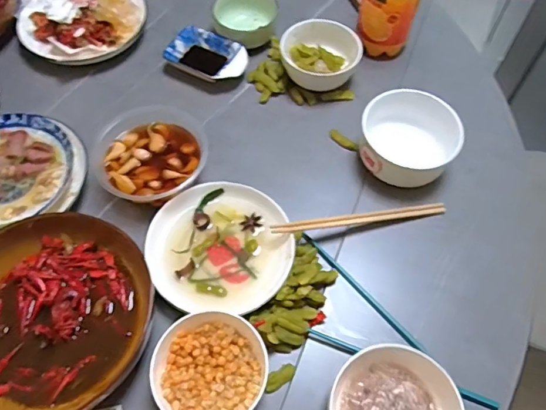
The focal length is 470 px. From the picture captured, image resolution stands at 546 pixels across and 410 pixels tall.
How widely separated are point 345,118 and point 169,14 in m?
0.385

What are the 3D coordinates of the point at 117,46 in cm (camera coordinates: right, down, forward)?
(-25.3, -25.9, 76.5)

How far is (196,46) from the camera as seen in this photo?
30.47 inches

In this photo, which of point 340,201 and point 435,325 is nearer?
point 435,325

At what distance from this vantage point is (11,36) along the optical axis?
0.778 meters

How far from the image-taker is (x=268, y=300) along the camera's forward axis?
21.26 inches

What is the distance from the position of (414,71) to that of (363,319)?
0.425m

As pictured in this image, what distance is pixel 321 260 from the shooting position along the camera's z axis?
1.953 ft

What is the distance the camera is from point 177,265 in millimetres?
579

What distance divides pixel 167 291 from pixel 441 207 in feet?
1.210

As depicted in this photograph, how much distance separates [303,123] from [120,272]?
346mm

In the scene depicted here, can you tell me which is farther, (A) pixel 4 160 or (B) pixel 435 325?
(A) pixel 4 160

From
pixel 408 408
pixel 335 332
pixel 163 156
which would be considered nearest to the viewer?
pixel 408 408

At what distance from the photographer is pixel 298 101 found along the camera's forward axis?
0.731 m

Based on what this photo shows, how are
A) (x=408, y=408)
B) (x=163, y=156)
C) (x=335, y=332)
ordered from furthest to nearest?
(x=163, y=156)
(x=335, y=332)
(x=408, y=408)

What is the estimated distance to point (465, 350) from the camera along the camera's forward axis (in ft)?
1.825

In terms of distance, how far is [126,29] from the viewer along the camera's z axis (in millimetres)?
769

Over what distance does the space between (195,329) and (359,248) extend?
23.3cm

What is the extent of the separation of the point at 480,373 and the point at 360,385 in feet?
0.490

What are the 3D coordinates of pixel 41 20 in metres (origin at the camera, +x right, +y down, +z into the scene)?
(-0.379, -0.302, 0.768)

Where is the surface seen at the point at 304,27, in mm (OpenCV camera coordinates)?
(50, -283, 749)

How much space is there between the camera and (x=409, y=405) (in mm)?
489

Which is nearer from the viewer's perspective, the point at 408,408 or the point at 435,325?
the point at 408,408
